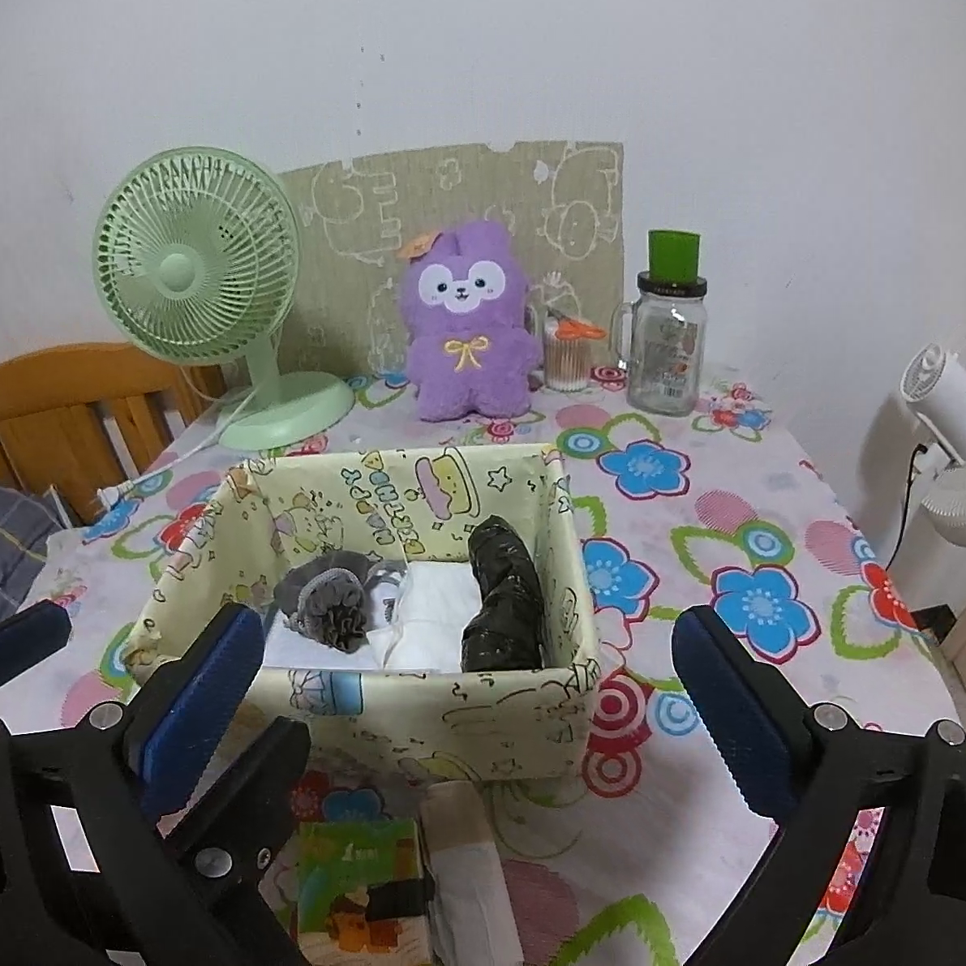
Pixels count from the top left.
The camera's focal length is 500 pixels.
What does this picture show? A table with a floral cloth holds a patterned storage box with items inside, a fan, a stuffed toy and a glass jar, with black and blue gripper jaws in the foreground.
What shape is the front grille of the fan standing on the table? The fan's front grille is round.
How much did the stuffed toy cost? The photo can't tell.
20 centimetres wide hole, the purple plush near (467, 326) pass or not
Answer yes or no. yes
